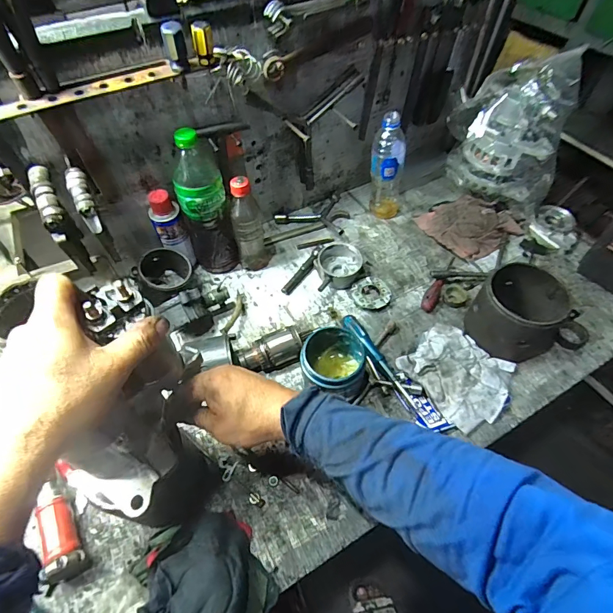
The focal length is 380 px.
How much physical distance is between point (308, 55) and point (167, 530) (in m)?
0.71

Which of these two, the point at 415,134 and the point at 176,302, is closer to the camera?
the point at 176,302

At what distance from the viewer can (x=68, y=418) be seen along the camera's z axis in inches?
10.19

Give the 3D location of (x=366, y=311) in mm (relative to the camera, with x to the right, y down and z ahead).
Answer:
(108, 9, 691)

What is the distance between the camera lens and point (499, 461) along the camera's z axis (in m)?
0.31

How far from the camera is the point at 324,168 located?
0.80 metres

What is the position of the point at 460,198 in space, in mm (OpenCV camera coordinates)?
(340, -239, 847)

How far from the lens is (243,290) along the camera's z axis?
0.72 meters

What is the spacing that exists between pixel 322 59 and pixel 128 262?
0.49 metres

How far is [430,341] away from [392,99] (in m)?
0.48

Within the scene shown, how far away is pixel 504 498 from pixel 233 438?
0.794 feet

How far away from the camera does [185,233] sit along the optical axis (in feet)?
2.27

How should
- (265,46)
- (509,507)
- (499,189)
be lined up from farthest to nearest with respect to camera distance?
(499,189) → (265,46) → (509,507)

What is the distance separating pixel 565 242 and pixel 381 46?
0.51 metres

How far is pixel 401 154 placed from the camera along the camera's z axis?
2.438 ft

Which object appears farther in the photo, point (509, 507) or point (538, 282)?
point (538, 282)

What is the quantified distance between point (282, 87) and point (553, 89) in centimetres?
47.3

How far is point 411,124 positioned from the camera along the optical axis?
0.82m

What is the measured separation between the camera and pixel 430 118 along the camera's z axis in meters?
0.83

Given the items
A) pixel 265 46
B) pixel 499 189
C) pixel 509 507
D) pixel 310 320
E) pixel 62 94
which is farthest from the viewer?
pixel 499 189

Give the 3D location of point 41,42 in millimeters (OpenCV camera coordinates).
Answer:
(-295, -294, 428)

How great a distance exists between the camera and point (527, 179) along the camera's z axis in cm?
76.0
